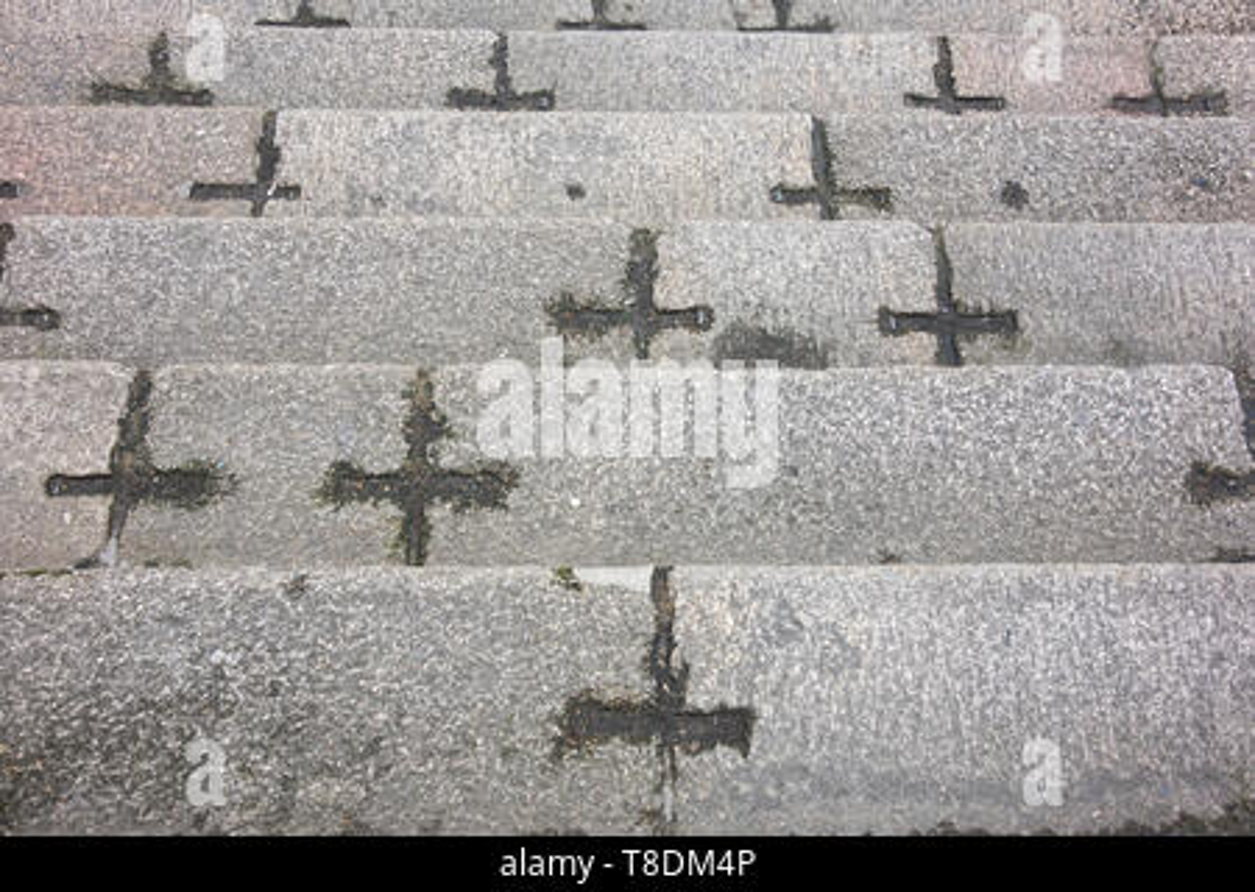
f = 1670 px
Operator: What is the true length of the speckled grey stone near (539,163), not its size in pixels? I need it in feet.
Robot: 3.1 ft
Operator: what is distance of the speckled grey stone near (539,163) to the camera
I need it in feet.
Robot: 9.7 ft
